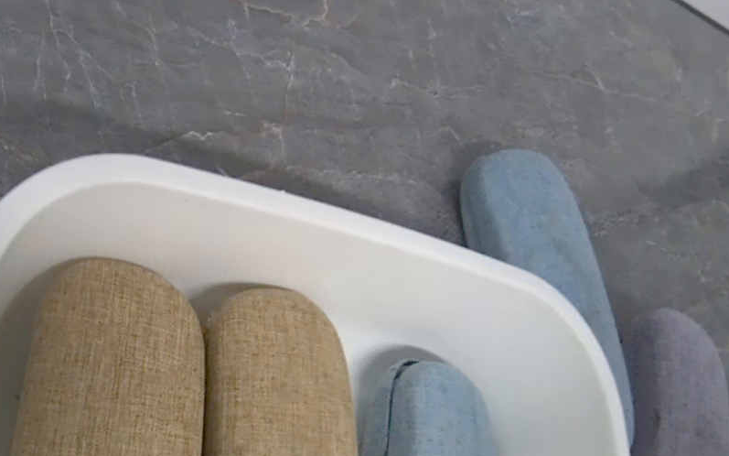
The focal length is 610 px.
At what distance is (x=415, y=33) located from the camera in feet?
1.311

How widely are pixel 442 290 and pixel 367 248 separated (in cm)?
4.3

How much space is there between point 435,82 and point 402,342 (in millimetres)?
176

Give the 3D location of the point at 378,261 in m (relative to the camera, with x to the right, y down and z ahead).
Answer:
(0.003, 0.012, 0.226)

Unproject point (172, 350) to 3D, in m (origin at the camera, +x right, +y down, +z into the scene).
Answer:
(-0.062, 0.036, 0.190)

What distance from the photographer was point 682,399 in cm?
38.7

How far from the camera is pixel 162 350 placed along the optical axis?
187 millimetres

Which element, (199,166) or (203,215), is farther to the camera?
(199,166)

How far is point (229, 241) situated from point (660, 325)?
1.007 ft

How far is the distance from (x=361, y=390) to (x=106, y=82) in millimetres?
163

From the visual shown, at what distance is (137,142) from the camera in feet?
0.838

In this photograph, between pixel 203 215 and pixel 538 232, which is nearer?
pixel 203 215

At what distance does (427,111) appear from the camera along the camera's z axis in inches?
15.04

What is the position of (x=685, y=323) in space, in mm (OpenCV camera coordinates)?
(180, 58, 420)

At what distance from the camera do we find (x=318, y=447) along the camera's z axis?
0.676ft

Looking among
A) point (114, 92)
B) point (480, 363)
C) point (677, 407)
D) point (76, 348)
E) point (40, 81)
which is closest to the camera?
point (76, 348)

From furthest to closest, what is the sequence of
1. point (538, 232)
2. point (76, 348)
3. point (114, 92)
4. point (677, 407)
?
point (677, 407)
point (538, 232)
point (114, 92)
point (76, 348)

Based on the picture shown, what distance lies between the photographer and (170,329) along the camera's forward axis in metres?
0.193

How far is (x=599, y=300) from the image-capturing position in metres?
0.351

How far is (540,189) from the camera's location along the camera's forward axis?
0.360 m

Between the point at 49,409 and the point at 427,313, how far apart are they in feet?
0.495

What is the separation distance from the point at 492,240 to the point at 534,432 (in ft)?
0.325
